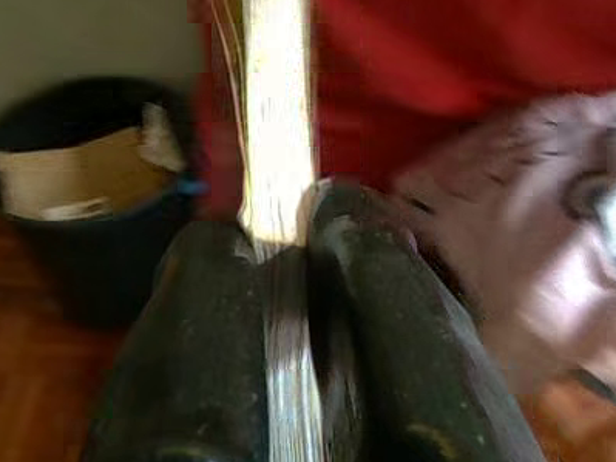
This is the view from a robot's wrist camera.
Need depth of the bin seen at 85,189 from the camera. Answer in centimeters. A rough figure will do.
90 centimeters.
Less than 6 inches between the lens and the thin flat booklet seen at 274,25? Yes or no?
yes
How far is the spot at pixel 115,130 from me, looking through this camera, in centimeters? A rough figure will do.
I'd estimate 92 centimeters.
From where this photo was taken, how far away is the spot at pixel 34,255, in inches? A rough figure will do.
Its depth is about 32 inches.
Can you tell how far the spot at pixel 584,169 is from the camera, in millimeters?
438 millimeters or so.
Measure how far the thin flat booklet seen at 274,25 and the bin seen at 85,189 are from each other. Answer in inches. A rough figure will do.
I'd say 34 inches.
